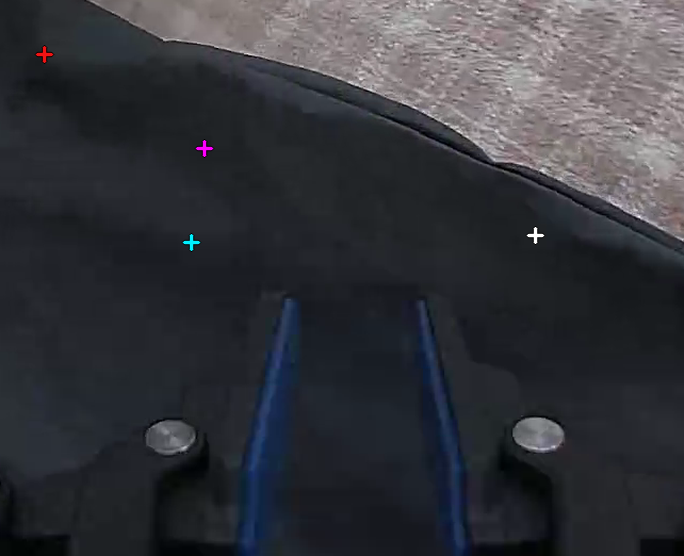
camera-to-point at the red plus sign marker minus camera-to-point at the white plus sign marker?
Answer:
It's 9.9 cm farther away.
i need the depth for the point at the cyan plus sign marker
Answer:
The depth is 20.2 cm.
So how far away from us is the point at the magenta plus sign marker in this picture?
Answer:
It's 20.6 cm away.
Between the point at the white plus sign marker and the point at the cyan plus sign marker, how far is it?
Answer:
Roughly 10.5 cm in a straight line.
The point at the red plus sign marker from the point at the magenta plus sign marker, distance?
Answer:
The distance is about 11.2 cm.
